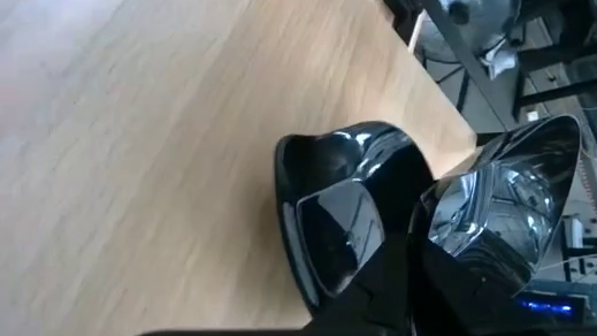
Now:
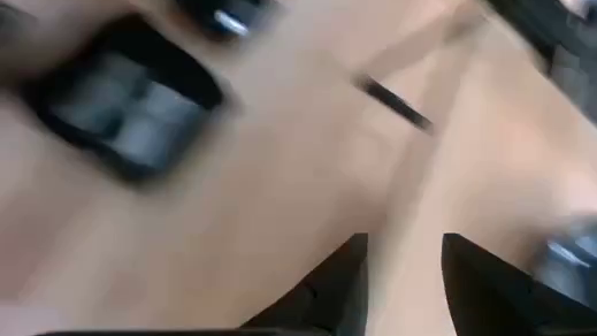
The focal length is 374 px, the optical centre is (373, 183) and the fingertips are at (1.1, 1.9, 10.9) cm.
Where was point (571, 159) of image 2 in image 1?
[385, 95]
